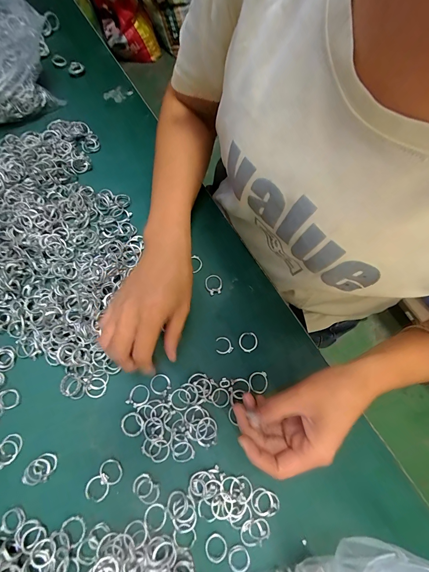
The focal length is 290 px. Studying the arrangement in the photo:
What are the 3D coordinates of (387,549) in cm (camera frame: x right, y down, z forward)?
(12.6, 19.1, 20.9)

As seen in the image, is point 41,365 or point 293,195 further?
point 41,365

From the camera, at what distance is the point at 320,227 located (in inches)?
8.41

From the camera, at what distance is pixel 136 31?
5.145 ft

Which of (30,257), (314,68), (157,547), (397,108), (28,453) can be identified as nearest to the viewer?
(397,108)

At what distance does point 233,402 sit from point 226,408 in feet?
0.036

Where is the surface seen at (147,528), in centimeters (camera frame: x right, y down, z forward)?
(-6.3, 22.9, 27.1)

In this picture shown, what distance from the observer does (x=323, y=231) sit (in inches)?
8.42

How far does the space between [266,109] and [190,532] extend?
37.0 cm

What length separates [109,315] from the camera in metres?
0.275

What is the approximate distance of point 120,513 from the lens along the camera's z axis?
0.276 metres

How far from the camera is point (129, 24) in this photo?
1514 mm

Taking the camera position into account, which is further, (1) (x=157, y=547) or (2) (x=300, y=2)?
(1) (x=157, y=547)

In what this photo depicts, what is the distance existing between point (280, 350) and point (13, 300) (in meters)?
0.318

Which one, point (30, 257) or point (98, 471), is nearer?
point (98, 471)

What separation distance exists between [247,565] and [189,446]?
0.367 ft

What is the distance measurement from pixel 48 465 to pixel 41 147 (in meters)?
0.401

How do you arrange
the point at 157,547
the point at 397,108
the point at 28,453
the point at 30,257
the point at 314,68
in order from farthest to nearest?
the point at 30,257
the point at 28,453
the point at 157,547
the point at 314,68
the point at 397,108

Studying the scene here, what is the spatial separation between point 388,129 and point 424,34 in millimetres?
42

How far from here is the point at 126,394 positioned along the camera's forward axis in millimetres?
312

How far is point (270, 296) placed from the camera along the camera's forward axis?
1.206ft

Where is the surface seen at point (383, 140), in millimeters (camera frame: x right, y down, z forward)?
(102, -88, 175)

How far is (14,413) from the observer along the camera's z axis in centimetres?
30.3
